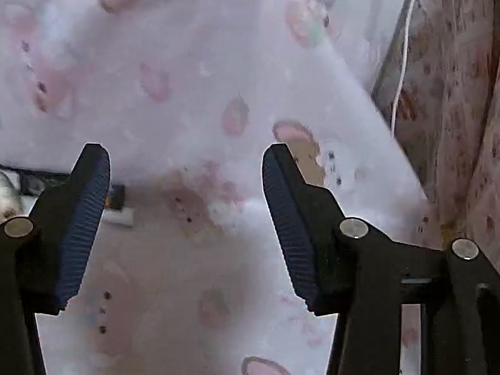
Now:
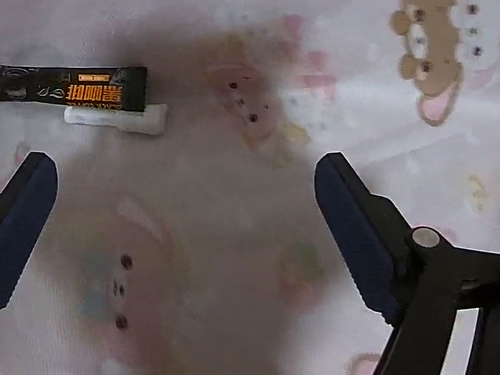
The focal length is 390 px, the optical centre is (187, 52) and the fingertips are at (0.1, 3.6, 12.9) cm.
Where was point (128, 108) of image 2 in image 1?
[112, 208]
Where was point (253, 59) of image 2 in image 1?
[189, 184]
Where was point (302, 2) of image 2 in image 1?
[217, 154]
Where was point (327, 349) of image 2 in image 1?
[229, 353]
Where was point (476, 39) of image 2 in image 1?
[336, 174]
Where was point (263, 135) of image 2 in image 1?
[195, 230]
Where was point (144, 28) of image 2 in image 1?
[125, 163]
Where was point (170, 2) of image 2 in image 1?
[141, 151]
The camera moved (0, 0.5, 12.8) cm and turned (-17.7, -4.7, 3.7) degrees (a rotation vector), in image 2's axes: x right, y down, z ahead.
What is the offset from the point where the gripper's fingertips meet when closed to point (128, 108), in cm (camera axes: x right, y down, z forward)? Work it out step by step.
Match in image 1: (112, 208)
Lens distortion: too large to triangulate
Estimated depth ≈ 18.7 cm
Right of the camera = (x - centre x) · depth / focal length = (128 - 187) · 18.7 / 390 = -2.8 cm
Down from the camera = (y - centre y) · depth / focal length = (108 - 52) · 18.7 / 390 = 2.7 cm
Offset = (right, down, depth) - fingertips = (-2.8, 2.7, 18.7) - (0.1, 3.6, 12.9) = (-2.9, -0.9, 5.8) cm
Between the fingers? no
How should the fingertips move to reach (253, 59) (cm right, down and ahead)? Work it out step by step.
Match in image 1: (189, 184)
Lens distortion: small
Without the rotation = (189, 184) rotated by (17.7, 4.7, -3.7) degrees = (225, 58)
Disparity in x = 225 - 253 = -28 px
Pixels from centre = 225 - 187 = 38 px
Depth = (focal length · move right - pixels from centre · move ahead) / disparity = (390 · 0 - 38 · 12.8) / (-28) = (0 - 486.4) / (-28) = -486.4 / (-28) = 17.4 cm
Right of the camera = (x - centre x) · depth / focal length = (253 - 187) · 17.4 / 390 = 2.9 cm
Down from the camera = (y - centre y) · depth / focal length = (59 - 52) · 17.4 / 390 = 0.3 cm
Offset = (right, down, depth) - fingertips = (2.9, 0.3, 17.4) - (0.1, 3.6, 12.9) = (2.8, -3.3, 4.5) cm
Between the fingers? no
